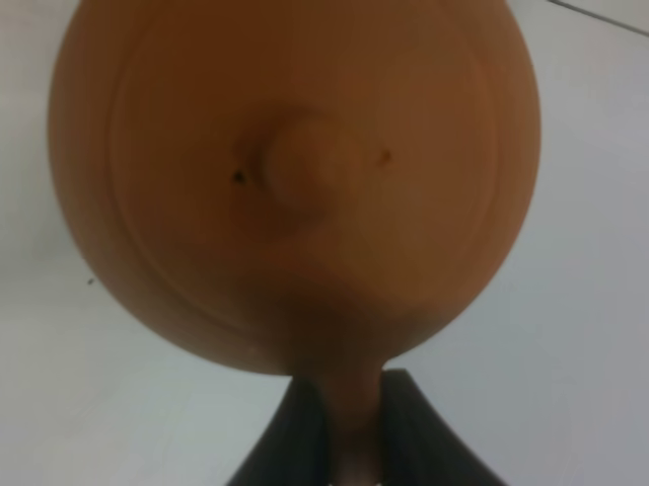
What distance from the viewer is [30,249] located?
16.2 cm

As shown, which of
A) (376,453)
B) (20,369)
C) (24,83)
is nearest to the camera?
(376,453)

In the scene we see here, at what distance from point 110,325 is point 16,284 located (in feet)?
0.14

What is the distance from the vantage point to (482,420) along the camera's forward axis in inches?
13.34

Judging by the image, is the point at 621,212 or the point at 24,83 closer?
the point at 24,83

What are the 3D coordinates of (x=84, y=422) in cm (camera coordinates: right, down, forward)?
(-8.4, 6.2, 21.8)

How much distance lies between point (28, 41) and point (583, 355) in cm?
31.2

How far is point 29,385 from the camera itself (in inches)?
7.34

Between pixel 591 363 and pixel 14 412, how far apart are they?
28.9cm

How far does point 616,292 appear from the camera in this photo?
335 mm

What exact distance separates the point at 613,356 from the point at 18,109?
12.64 inches

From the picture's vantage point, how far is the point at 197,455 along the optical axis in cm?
29.4

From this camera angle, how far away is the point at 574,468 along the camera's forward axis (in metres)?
0.35

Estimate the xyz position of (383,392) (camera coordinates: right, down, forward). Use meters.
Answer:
(0.011, 0.025, 0.106)

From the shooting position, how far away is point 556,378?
0.34 metres

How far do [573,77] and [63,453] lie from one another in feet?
0.92

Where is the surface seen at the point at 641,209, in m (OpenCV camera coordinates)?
(0.169, -0.020, 0.328)

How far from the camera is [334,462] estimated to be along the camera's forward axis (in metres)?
0.11

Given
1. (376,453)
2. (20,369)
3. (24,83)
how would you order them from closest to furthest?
1. (376,453)
2. (24,83)
3. (20,369)

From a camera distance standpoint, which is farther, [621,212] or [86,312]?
[621,212]

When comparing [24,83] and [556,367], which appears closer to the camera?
[24,83]

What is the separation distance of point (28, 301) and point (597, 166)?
0.27 metres

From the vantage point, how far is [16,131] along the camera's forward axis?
142 mm
